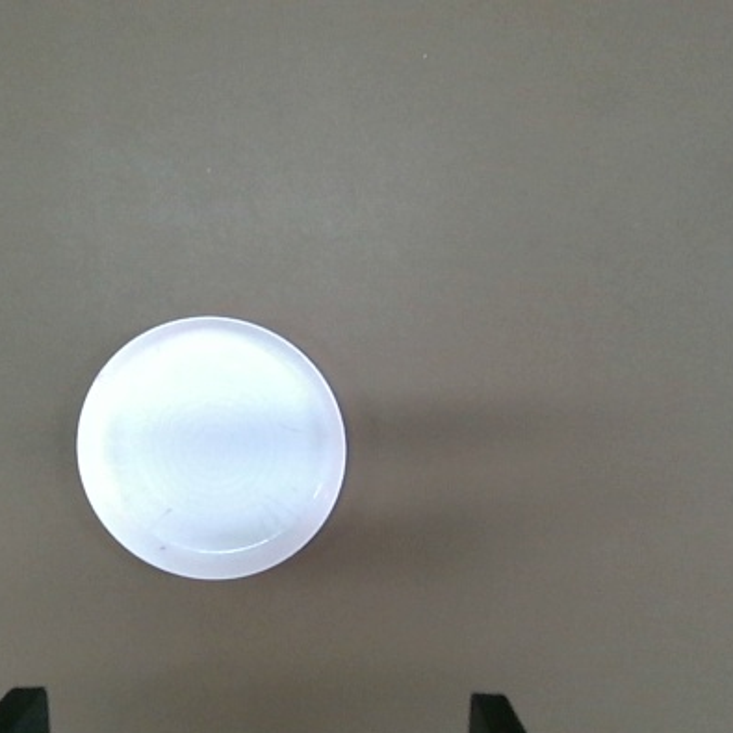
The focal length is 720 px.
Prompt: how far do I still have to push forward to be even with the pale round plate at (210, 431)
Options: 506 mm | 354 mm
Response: 354 mm

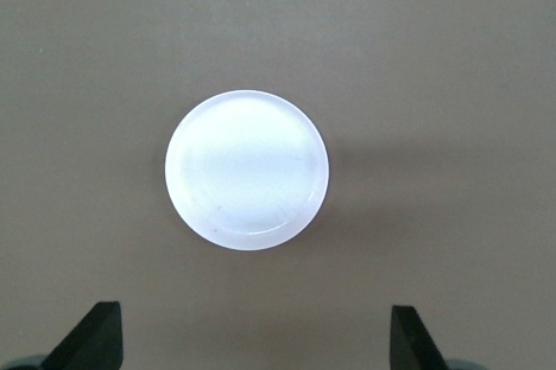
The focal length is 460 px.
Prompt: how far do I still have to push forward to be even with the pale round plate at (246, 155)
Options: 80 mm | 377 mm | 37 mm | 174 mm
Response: 377 mm

